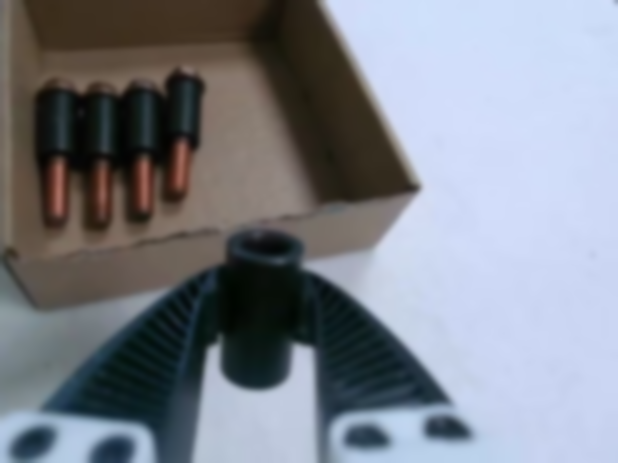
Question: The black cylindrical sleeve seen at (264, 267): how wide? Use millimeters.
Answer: The width across the black cylindrical sleeve seen at (264, 267) works out to 19 mm.

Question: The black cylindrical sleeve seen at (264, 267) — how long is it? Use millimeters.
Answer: In real life, the black cylindrical sleeve seen at (264, 267) is about 42 mm long.

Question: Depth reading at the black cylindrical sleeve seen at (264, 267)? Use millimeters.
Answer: From the lens, the black cylindrical sleeve seen at (264, 267) is about 120 mm away.

